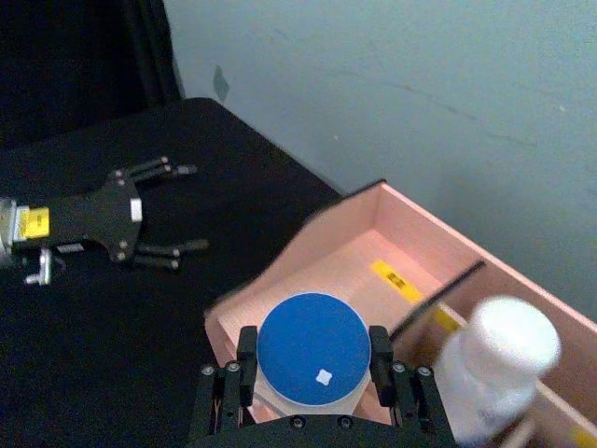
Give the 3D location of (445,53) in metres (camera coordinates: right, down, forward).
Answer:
(0.131, -0.150, 0.320)

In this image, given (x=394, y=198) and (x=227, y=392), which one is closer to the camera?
(x=227, y=392)

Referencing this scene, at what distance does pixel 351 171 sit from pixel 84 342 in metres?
0.373

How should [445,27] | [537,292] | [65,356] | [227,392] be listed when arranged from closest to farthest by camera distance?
[227,392]
[537,292]
[445,27]
[65,356]

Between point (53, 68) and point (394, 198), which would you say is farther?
point (53, 68)

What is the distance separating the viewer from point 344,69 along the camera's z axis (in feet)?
1.404

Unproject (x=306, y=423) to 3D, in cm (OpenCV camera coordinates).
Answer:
(0.3, 5.6, 10.3)

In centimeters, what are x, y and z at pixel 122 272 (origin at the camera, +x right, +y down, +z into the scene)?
(-20.4, 5.6, 43.0)

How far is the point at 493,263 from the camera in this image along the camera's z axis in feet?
0.850

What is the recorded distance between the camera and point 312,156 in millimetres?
566

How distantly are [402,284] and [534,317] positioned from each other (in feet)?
0.493

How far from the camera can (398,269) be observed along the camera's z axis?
324mm

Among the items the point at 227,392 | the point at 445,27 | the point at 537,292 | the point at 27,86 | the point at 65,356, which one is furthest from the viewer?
the point at 27,86

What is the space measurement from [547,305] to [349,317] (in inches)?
6.40

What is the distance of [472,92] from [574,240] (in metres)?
0.150

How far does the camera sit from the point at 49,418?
1.030 feet

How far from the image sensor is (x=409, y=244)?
32.5 centimetres

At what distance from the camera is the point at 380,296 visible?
0.304 metres

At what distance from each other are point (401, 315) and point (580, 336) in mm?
113

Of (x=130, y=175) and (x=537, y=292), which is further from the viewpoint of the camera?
(x=130, y=175)

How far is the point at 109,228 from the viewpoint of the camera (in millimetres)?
298

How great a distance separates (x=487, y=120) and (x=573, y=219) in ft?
0.350

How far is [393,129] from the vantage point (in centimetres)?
40.9
